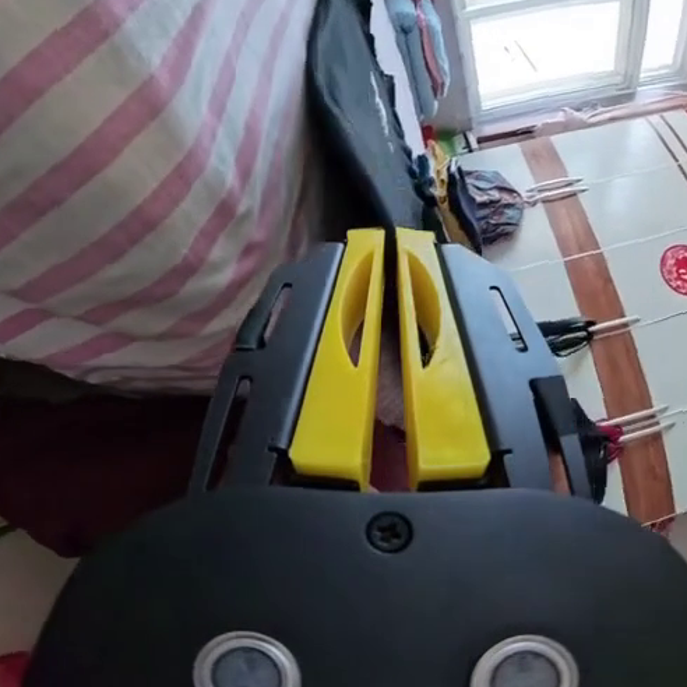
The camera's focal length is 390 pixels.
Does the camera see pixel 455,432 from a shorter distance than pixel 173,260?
Yes.
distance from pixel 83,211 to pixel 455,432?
The actual distance between pixel 83,211 and pixel 455,432 is close to 6.2 inches.
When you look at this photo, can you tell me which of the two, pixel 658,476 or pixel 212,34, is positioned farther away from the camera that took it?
Between pixel 658,476 and pixel 212,34, the one lying at greater depth is pixel 658,476.
